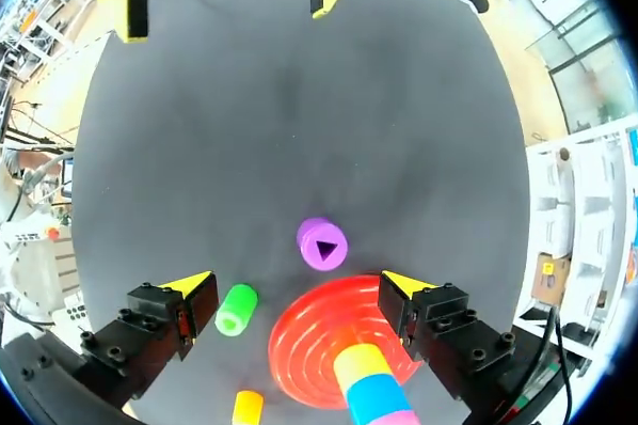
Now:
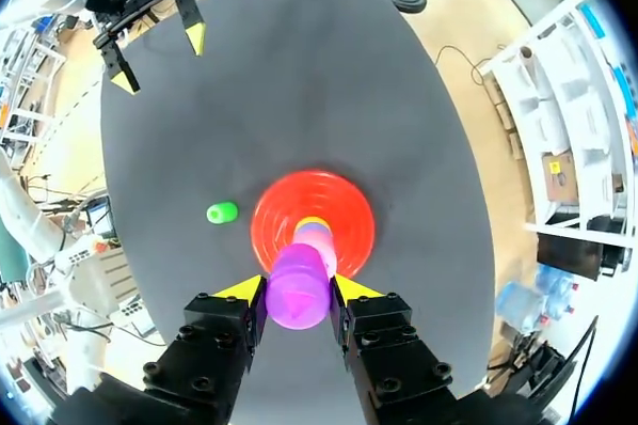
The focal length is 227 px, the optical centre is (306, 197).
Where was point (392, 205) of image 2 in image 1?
hidden
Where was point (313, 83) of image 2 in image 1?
[428, 146]
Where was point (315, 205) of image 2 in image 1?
[380, 332]
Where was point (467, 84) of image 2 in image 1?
hidden
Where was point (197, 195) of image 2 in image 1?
[197, 253]
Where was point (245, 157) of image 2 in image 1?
[297, 226]
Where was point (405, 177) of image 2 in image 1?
[474, 302]
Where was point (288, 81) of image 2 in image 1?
[397, 127]
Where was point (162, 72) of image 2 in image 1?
[202, 26]
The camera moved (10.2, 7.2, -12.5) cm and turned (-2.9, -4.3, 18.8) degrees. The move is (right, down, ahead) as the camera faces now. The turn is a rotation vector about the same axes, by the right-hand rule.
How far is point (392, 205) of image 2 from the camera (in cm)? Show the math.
Same point in image 1: hidden, so can't triangulate
Depth by eye: about 30.9 cm
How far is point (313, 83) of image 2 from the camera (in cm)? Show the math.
Same point in image 1: (428, 146)
Lens distortion: too large to triangulate
Depth by eye: about 31.3 cm
